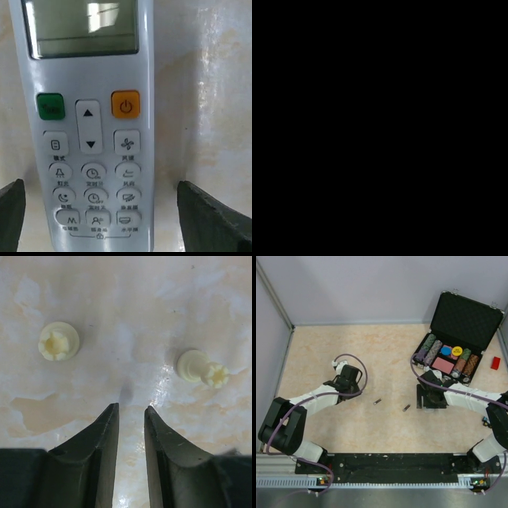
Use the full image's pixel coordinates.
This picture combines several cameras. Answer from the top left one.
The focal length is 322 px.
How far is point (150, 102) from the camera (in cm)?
11.2
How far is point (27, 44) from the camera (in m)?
0.104
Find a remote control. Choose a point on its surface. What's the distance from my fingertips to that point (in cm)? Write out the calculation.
Where the fingertips would meet: pixel (100, 188), depth ≈ 14.9 cm
Remote control: pixel (91, 105), depth ≈ 11.0 cm
Forward = object depth - fingertip depth = 11.0 - 14.9 = -3.9 cm
Right of the fingertips ≈ -0.2 cm
Down from the fingertips ≈ -3.4 cm
Distance = sqrt(forward^2 + right^2 + down^2) = sqrt((-3.9)^2 + (-0.2)^2 + (-3.4)^2) = 5.2 cm
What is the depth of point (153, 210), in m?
0.134
